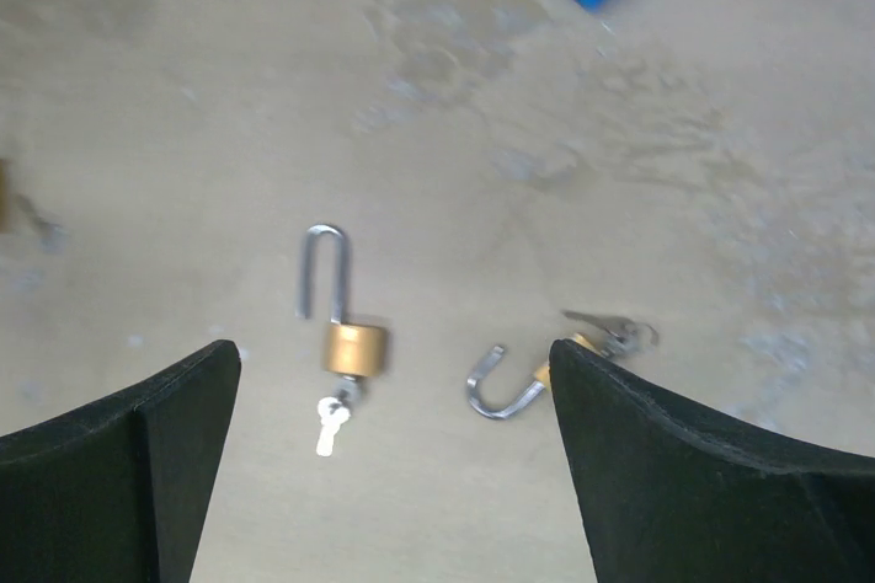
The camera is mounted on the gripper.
Is the separation between the inserted key near column 330, row 423 and the tool tip below 10 centimeters? Return a boolean. false
